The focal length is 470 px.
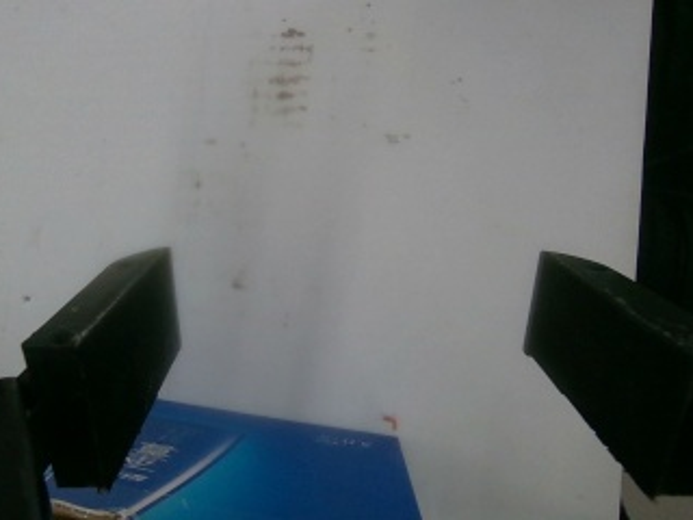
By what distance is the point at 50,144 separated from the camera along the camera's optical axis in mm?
325

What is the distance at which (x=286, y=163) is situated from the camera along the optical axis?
0.322m

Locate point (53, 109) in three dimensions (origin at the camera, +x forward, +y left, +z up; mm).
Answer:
(327, 216, 111)

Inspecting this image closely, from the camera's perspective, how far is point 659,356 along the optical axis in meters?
0.073

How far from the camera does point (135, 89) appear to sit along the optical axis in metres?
0.327

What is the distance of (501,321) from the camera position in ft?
1.027

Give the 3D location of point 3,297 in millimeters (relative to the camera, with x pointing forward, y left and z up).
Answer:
(317, 248, -27)

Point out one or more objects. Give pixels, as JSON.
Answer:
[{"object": "blue box", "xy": [280, 477]}]

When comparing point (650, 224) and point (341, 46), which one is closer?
point (341, 46)

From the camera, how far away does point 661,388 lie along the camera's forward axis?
0.073 metres

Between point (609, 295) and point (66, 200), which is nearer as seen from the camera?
point (609, 295)

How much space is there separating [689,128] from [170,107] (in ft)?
1.420

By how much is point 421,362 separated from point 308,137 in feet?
0.554

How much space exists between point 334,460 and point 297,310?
0.338 feet

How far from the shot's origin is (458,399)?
309 mm

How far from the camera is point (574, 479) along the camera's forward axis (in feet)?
1.002

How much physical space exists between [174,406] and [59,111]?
22.9cm

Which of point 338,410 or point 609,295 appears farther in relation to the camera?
point 338,410
